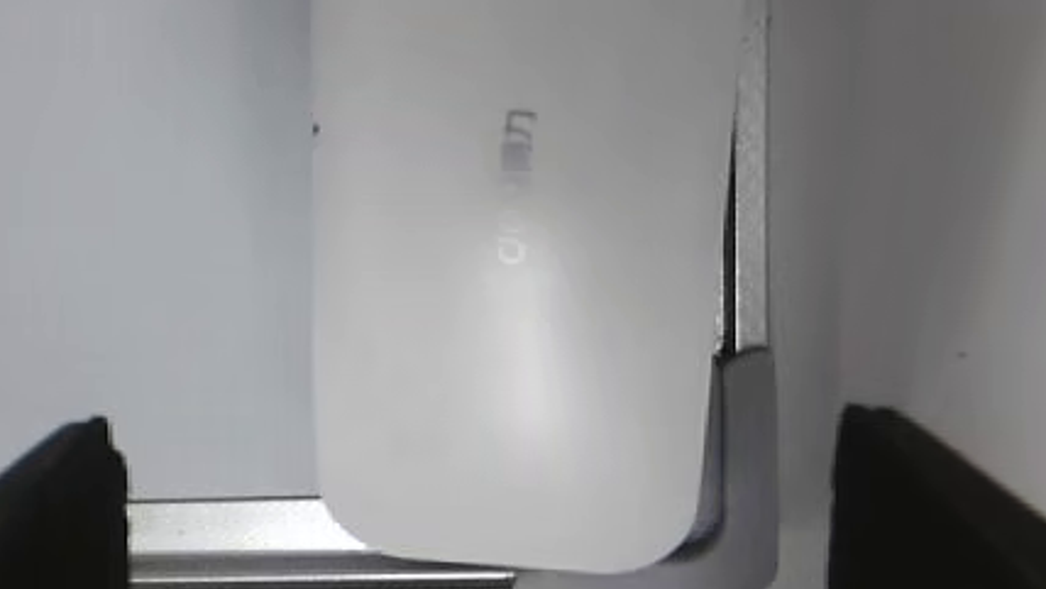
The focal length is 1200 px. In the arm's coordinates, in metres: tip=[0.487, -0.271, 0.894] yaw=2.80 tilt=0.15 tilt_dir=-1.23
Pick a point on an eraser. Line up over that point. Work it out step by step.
Eraser: at (529, 116)
Going straight down, the gripper lands at: (505, 282)
Offset right in the picture ≈ 0.003 m
Offset up in the picture ≈ 0.025 m
Picture right, in the arm's axes = (cos(yaw), sin(yaw)) = (cos(2.80), sin(2.80)) = (-0.942, 0.335)
Picture up, in the arm's axes = (-sin(yaw), cos(yaw)) = (-0.335, -0.942)
Move = offset right × picture right + offset up × picture up = 0.003 × (-0.942, 0.335) + 0.025 × (-0.335, -0.942) = (-0.011, -0.023) m
New position = tip + move = (0.487, -0.271) + (-0.011, -0.023) = (0.476, -0.294) m
Length of the move = √((-0.011)² + (-0.023)²) = 0.025 m
Lined up before the move (within 0.02 m)? 0.025 ≥ 0.02, so no
